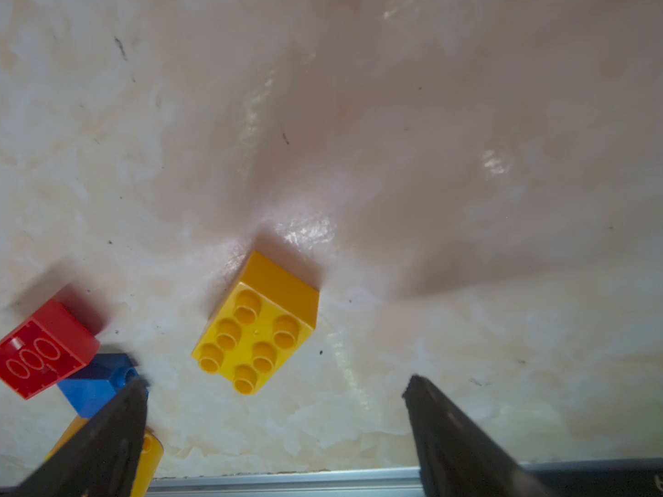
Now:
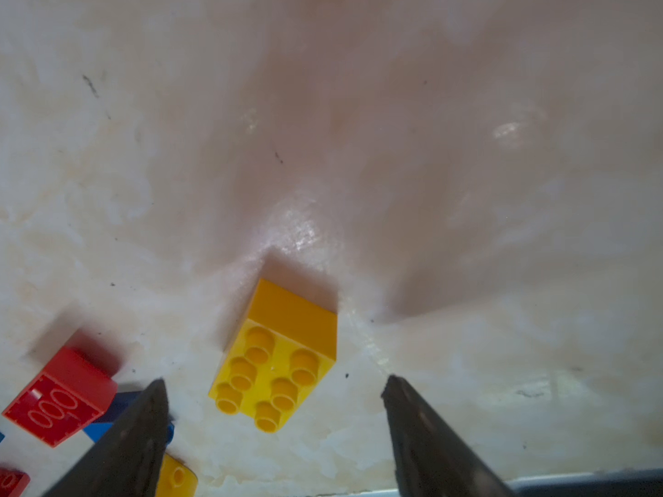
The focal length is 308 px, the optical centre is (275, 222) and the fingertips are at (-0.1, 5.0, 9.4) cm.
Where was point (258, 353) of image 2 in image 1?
[246, 314]
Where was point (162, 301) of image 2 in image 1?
[156, 263]
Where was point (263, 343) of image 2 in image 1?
[251, 304]
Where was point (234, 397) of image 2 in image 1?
[217, 356]
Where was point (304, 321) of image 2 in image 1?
[290, 291]
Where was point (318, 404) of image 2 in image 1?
[291, 378]
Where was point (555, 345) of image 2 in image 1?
[506, 338]
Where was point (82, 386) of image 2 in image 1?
[66, 337]
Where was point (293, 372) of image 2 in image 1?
[275, 336]
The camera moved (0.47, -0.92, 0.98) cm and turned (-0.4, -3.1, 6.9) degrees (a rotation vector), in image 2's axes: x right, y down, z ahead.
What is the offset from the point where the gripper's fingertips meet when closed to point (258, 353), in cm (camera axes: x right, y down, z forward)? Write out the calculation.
In image 1: (246, 314)
Lens distortion: small
Corrected for the turn = (246, 314) rotated by (0.4, 3.1, -6.9) degrees = (274, 313)
Disparity in y = 313 - 353 = -40 px
Pixels from centre = 313 - 222 = 91 px
Depth = (focal length * move down - pixels from centre * move ahead) / disparity = (308 * (-0.92) - 91 * 0.98) / (-40) = (-283.36 - 89.18) / (-40) = -372.54 / (-40) = 9.3 cm
Right of the camera ≈ -0.5 cm
Down from the camera ≈ 3.7 cm
From the fingertips = (right, down, depth) - fingertips = (-0.5, 3.7, 9.3) - (-0.1, 5.0, 9.4) = (-0.4, -1.3, -0.1) cm
Between the fingers? maybe
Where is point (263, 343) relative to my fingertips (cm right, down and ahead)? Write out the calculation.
In image 1: (251, 304)
Lens distortion: small
Corrected for the turn = (251, 304) rotated by (0.4, 3.1, -6.9) degrees = (278, 303)
Disparity in y = 303 - 343 = -40 px
Pixels from centre = 303 - 222 = 81 px
Depth = (focal length * move down - pixels from centre * move ahead) / disparity = (308 * (-0.92) - 81 * 0.98) / (-40) = (-283.36 - 79.38) / (-40) = -362.74 / (-40) = 9.1 cm
Right of the camera ≈ -0.4 cm
Down from the camera ≈ 3.3 cm
From the fingertips = (right, down, depth) - fingertips = (-0.4, 3.3, 9.1) - (-0.1, 5.0, 9.4) = (-0.3, -1.7, -0.3) cm
Between the fingers? maybe
